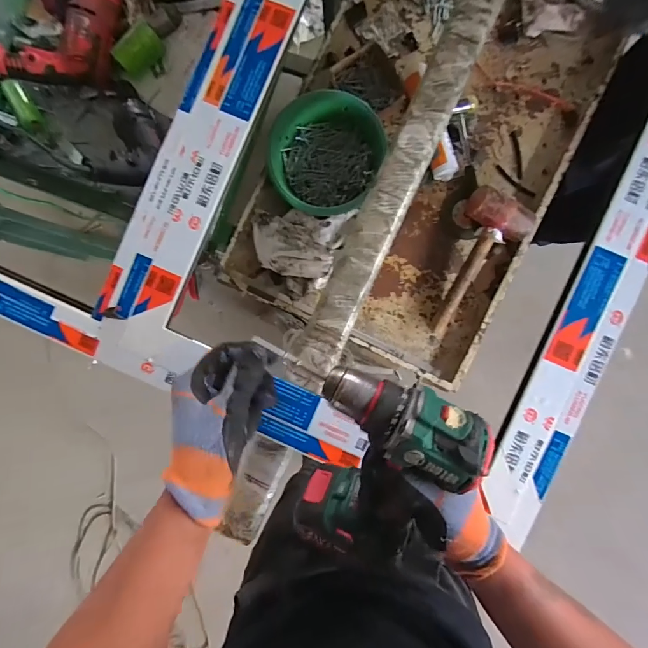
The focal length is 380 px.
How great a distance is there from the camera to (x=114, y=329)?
1.642 ft

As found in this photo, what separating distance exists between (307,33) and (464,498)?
161.0 cm

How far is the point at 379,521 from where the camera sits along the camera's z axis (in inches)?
15.12

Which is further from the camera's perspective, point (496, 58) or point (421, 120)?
point (496, 58)

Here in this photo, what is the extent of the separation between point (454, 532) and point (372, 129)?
69.3 cm

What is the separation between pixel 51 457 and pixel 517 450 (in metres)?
2.435

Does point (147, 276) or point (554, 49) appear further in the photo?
point (554, 49)

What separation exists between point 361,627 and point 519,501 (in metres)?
0.255

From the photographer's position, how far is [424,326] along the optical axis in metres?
0.778

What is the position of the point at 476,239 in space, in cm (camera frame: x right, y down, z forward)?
(30.6, -16.9, 75.5)

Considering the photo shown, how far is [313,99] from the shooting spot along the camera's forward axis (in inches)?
28.17

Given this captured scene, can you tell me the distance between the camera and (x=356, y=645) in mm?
340

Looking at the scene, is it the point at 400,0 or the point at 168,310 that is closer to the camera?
the point at 168,310

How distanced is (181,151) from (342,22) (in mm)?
533

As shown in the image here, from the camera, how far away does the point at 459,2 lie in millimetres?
546

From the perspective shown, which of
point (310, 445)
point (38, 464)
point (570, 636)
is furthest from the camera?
point (38, 464)

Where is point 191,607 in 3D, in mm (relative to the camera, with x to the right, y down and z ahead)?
(-502, 1079, 1432)

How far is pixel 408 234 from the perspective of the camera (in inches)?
31.27

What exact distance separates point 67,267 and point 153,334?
119.5 cm

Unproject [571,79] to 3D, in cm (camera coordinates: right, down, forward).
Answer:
(50.6, -50.1, 77.1)

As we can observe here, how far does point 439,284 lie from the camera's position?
782mm

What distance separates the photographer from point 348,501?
15.32 inches

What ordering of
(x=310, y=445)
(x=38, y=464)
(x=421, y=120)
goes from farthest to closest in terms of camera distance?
(x=38, y=464) > (x=421, y=120) > (x=310, y=445)
